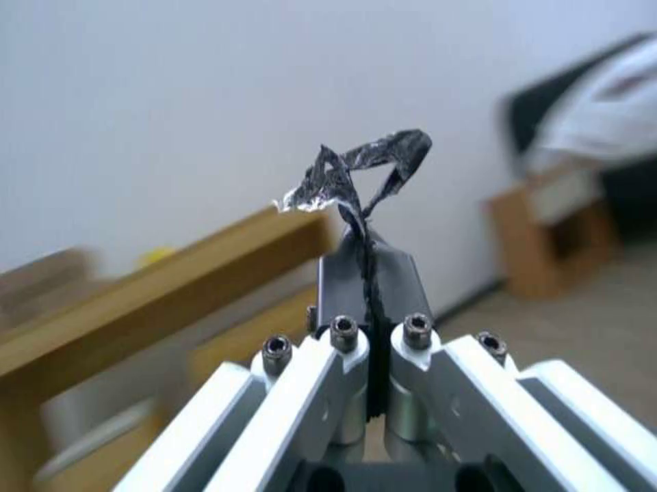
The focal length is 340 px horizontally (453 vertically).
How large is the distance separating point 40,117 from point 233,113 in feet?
2.128

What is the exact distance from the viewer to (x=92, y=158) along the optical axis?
1.199m

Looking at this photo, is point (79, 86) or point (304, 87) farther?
point (304, 87)

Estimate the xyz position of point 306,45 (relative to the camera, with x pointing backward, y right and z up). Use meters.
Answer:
(-1.461, -0.100, 0.663)

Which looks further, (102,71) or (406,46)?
(406,46)

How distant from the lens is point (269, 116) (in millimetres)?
1411

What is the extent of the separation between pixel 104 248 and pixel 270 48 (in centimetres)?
87.6

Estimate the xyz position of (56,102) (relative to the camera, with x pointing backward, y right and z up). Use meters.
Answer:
(-1.169, -0.960, 0.382)

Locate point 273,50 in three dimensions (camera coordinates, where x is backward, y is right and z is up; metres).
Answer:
(-1.412, -0.236, 0.625)

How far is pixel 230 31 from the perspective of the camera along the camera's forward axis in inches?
53.61

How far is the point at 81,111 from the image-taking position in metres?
1.191

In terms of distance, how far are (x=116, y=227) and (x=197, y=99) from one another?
47.5 cm

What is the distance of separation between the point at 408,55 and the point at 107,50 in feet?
4.159

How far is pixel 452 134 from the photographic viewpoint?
5.533 feet

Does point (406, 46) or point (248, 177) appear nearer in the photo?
point (248, 177)

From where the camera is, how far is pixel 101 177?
120.7 cm

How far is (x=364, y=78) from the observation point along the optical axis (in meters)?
1.557

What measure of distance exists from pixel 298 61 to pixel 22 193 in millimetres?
1076

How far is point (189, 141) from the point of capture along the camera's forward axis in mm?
1311

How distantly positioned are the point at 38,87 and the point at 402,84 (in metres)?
1.441

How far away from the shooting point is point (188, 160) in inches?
51.41
